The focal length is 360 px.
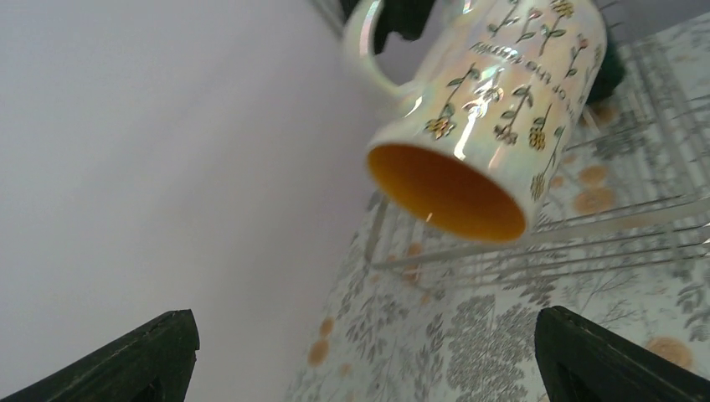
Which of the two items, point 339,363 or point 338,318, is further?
point 338,318

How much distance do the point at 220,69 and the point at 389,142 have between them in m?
0.464

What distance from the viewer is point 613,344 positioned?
6.9cm

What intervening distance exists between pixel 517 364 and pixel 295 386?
12.49 inches

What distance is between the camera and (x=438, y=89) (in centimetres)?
15.7

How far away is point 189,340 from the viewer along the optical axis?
95mm

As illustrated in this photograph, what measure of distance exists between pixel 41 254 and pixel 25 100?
157mm

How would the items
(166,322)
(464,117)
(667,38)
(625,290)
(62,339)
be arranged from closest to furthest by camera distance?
(166,322), (464,117), (625,290), (62,339), (667,38)

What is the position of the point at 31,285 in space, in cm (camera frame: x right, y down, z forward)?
(-31.5, 8.2, 34.7)

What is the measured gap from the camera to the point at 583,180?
1.400 feet

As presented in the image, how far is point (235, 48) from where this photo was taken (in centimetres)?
55.8

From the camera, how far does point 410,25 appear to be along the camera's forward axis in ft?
0.518

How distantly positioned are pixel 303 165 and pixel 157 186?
23.5 cm

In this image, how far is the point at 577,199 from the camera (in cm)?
41.5

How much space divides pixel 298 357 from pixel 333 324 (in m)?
0.072

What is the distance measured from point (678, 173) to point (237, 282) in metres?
0.525

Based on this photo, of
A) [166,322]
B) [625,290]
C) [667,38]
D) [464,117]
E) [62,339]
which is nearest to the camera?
[166,322]

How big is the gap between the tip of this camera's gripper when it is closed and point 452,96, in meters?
0.105

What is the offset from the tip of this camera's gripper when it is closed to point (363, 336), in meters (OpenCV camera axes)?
(0.008, 0.151, 0.397)

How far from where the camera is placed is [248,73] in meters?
0.567

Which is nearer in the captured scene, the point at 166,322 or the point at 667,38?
the point at 166,322

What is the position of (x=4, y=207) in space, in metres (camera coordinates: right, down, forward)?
(-0.335, 0.007, 0.342)

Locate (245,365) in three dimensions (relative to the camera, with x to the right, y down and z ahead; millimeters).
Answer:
(-149, 223, 485)

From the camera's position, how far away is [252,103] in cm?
56.3

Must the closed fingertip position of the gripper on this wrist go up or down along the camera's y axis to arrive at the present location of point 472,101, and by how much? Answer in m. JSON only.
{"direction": "up", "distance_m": 0.075}

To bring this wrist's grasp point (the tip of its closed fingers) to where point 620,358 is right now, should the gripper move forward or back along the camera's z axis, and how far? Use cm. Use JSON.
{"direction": "back", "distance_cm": 3.1}

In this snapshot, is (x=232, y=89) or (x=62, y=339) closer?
(x=62, y=339)
